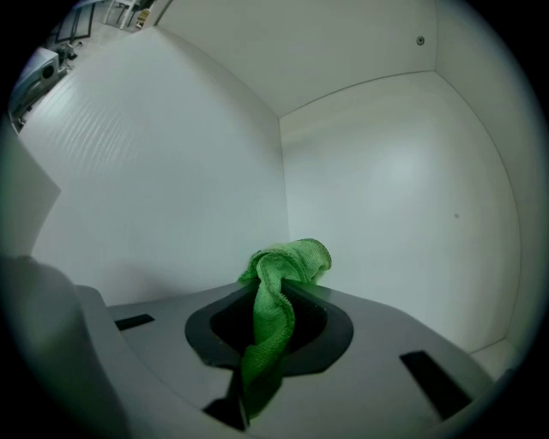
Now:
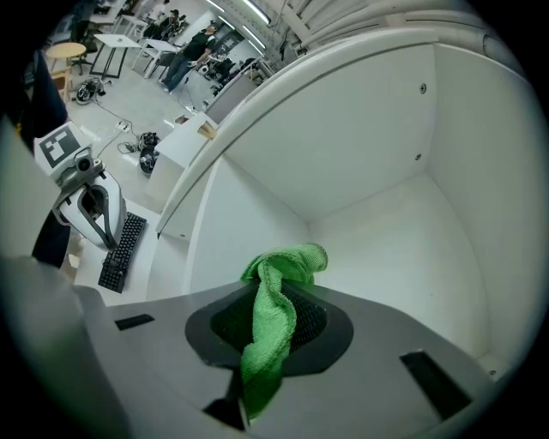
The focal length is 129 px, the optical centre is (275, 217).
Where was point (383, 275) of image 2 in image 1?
[373, 162]
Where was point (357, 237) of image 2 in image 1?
[335, 117]
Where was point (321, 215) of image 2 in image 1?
[289, 98]
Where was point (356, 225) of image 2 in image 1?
[335, 103]
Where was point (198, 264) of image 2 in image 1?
moved
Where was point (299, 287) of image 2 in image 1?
on the gripper
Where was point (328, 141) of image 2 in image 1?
out of view
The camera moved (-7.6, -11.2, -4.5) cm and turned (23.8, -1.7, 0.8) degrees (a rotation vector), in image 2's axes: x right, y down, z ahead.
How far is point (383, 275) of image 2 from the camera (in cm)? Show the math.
Same point in image 1: (373, 162)
Lens distortion: too large to triangulate
Depth by eye ≈ 17.7 cm
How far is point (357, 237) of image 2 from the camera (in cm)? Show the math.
Same point in image 1: (335, 117)
Lens distortion: too large to triangulate
Depth by eye ≈ 23.3 cm
